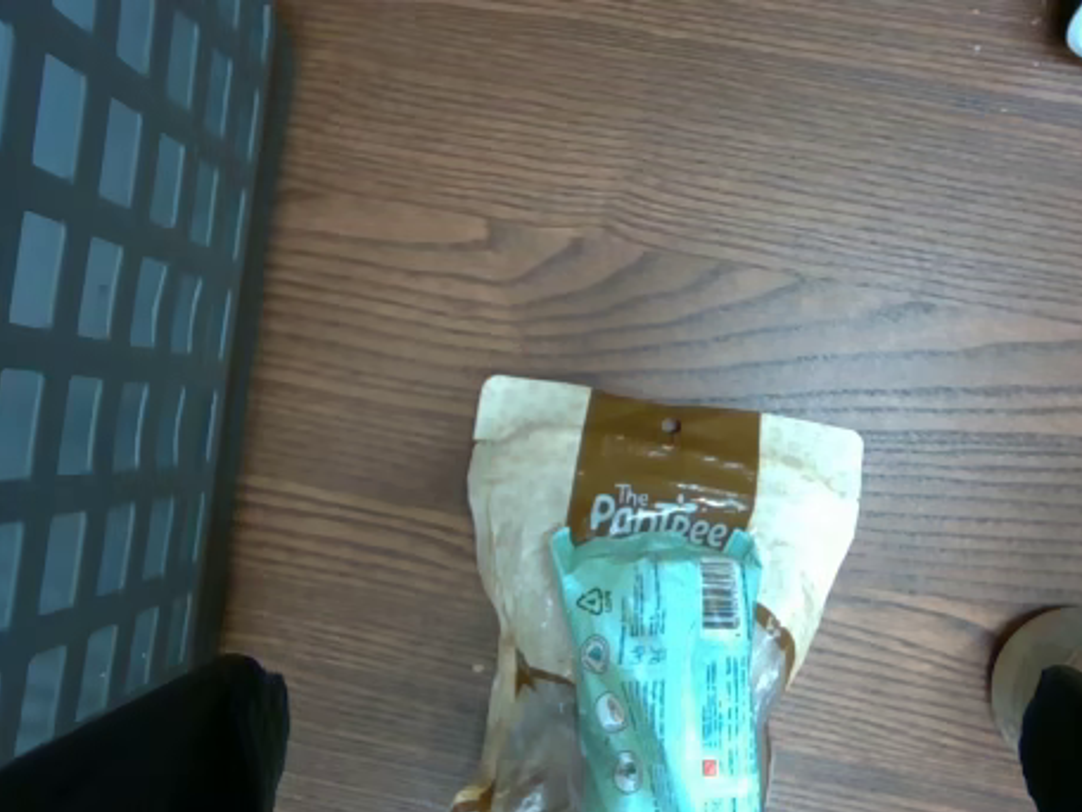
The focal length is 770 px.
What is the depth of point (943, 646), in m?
0.312
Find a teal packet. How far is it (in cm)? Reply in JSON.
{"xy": [660, 594], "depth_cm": 26.6}
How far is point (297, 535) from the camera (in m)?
0.317
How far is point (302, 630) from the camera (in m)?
0.317
